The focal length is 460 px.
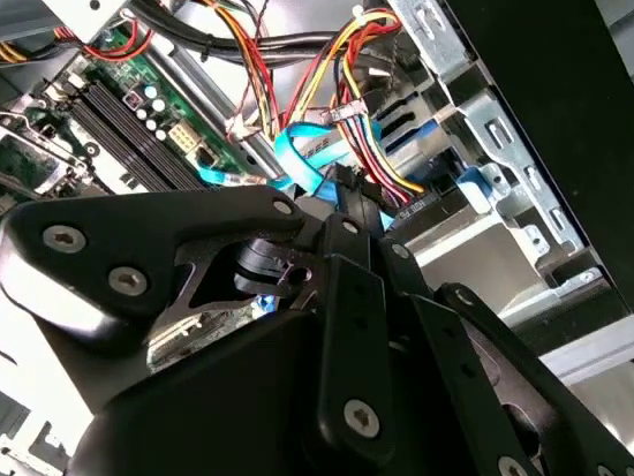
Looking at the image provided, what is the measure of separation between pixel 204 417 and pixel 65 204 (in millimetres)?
45

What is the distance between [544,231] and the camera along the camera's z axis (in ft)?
0.645

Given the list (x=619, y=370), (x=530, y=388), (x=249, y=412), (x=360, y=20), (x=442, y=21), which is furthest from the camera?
(x=619, y=370)

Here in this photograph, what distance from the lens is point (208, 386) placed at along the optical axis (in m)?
0.066

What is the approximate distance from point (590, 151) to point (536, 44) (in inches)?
1.77

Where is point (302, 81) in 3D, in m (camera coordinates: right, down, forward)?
(-0.008, -0.088, 0.253)

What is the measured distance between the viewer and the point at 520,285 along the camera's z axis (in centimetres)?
22.2

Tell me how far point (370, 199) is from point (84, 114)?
254 mm

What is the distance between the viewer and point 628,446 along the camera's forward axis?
52.7cm

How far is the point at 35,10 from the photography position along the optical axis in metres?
0.198

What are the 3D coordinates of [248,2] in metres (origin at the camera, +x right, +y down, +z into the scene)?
(-0.043, -0.147, 0.279)

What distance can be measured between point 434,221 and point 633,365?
0.524 m

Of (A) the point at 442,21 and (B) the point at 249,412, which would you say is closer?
(B) the point at 249,412

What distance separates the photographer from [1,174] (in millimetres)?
334

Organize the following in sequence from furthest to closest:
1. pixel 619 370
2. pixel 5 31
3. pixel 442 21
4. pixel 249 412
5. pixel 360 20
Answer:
pixel 619 370
pixel 360 20
pixel 5 31
pixel 442 21
pixel 249 412

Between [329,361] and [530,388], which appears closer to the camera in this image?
[329,361]

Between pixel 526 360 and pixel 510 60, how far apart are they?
9.6 cm

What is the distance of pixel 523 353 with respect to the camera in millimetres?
111

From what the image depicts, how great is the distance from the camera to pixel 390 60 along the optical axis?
247 mm

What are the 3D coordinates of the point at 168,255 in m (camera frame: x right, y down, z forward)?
(-0.027, 0.003, 0.082)

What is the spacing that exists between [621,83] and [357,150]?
93 mm

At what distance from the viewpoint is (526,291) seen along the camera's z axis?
0.699 ft

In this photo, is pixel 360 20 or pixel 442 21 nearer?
pixel 442 21
